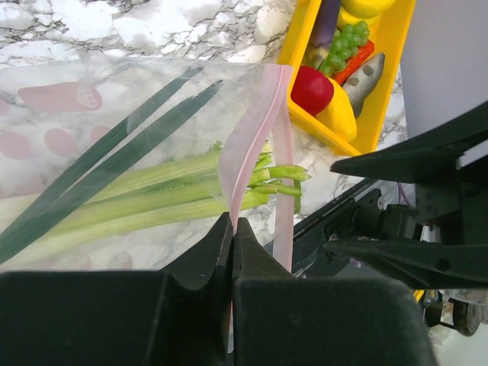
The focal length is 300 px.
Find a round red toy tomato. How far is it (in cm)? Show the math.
Pixel: (313, 91)
Endpoints: (294, 82), (330, 100)
Apparent size = sqrt((330 - 294)^2 + (100 - 82)^2) = 40 px
Actual size ≈ 6.1 cm
Distance from the camera = focal length * actual size / apparent size = 300 * 6.1 / 40 = 45.8 cm
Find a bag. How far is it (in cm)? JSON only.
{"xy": [138, 149], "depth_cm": 34.8}
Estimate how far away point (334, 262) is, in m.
0.610
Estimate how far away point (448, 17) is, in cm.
61.9
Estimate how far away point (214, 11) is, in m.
0.401
